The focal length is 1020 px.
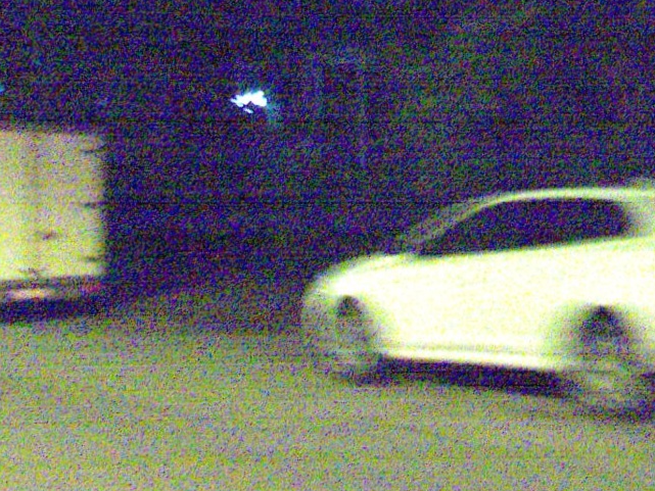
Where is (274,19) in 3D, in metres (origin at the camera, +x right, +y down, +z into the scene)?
(-0.97, -4.33, 20.77)

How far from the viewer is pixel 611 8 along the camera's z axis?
11415mm

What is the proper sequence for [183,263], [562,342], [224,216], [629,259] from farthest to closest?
[183,263] > [224,216] > [562,342] > [629,259]

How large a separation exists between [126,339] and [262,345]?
6.76ft

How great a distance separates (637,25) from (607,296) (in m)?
5.69

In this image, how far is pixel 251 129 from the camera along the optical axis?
1988cm

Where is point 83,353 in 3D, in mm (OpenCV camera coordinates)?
(-2614, 1158, 12467)

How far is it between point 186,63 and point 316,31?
364 centimetres

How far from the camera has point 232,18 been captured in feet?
72.3

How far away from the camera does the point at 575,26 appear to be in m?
13.5

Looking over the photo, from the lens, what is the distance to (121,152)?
2061 centimetres

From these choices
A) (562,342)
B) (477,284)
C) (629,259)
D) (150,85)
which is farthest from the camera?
(150,85)

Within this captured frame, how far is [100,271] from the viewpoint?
53.9 feet

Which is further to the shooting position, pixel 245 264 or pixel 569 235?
pixel 245 264

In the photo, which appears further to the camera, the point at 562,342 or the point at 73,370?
the point at 73,370

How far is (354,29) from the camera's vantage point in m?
22.7

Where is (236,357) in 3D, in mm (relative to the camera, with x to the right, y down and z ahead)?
(-899, 1164, 11519)

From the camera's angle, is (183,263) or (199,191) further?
(183,263)

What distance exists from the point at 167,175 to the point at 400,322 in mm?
12314

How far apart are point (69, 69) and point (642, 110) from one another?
1177cm

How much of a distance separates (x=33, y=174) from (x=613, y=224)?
34.8 ft

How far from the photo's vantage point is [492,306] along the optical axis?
7763mm

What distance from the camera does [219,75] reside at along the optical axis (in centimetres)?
2012
